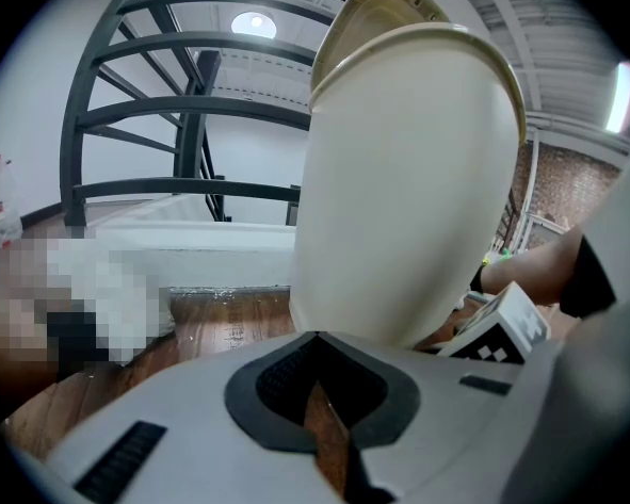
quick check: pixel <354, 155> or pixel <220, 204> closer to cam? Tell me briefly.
Pixel <354, 155> is nearer the lens.

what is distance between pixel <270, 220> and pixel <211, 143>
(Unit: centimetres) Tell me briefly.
Estimated: 196 cm.

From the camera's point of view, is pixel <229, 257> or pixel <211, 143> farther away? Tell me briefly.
pixel <211, 143>

